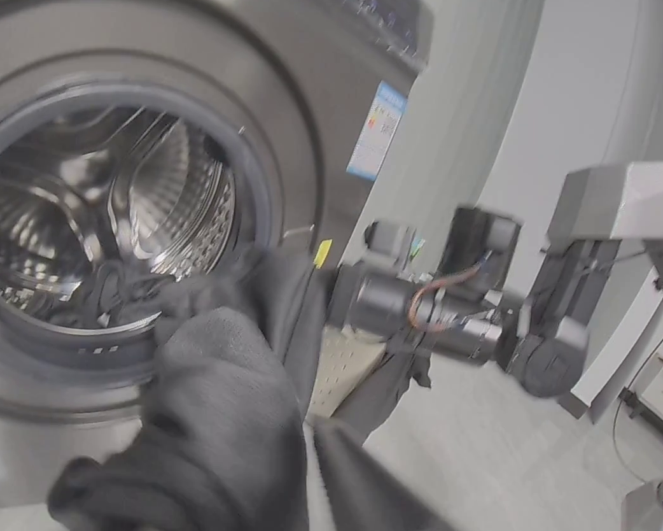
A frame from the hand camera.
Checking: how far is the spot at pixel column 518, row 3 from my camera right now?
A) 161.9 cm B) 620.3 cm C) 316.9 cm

A) 161.9 cm

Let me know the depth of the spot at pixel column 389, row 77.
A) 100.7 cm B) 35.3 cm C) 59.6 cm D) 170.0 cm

B) 35.3 cm

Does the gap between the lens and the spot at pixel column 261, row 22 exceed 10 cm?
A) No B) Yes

B) Yes

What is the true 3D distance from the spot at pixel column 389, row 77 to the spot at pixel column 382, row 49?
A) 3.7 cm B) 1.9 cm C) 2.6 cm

A) 3.7 cm

